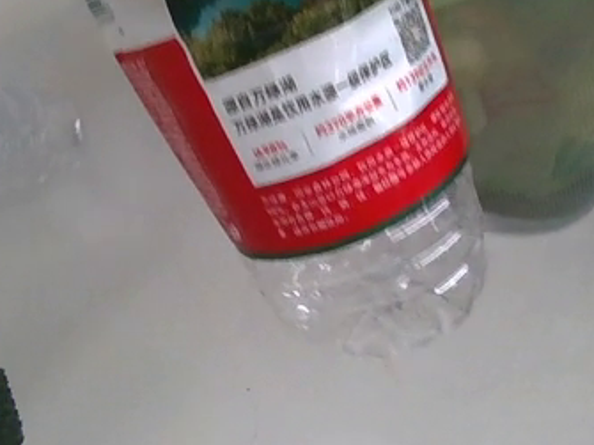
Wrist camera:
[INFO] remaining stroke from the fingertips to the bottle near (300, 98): 5.7 centimetres
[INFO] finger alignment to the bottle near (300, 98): 1.0 centimetres to the left, then 2.2 centimetres up
